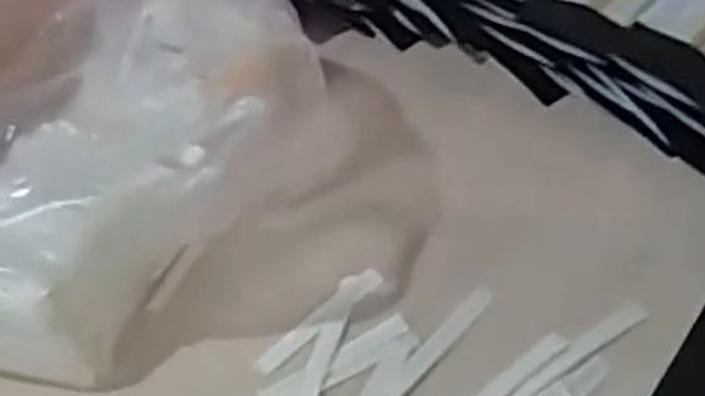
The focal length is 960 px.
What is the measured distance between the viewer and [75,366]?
0.516 meters

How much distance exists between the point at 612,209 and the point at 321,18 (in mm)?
277

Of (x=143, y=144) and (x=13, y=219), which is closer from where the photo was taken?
(x=13, y=219)

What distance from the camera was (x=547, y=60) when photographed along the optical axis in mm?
656

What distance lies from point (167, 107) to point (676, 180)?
31.2cm

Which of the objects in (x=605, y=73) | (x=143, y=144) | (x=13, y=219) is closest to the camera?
(x=13, y=219)

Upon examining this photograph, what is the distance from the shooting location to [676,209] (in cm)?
57.1

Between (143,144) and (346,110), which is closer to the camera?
(143,144)

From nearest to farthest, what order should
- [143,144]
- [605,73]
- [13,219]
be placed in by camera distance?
[13,219] < [143,144] < [605,73]

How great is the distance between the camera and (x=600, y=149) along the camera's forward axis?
2.003 ft

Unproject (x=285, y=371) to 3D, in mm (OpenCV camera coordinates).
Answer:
(-37, 96, 528)

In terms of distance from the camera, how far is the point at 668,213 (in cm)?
57.1

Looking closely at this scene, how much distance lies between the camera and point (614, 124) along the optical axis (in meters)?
0.625

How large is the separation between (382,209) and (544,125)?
0.127m

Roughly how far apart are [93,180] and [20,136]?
0.154 ft

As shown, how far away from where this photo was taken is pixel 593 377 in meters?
0.501

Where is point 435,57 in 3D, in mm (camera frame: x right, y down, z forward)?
(61, -102, 695)

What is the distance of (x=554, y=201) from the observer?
23.07 inches

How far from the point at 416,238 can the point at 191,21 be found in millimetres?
198

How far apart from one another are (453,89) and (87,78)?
9.95 inches

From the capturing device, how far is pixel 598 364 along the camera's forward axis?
0.504 metres

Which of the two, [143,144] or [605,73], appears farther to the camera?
[605,73]

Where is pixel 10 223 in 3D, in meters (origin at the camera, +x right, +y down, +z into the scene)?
(-0.180, 0.013, 0.499)
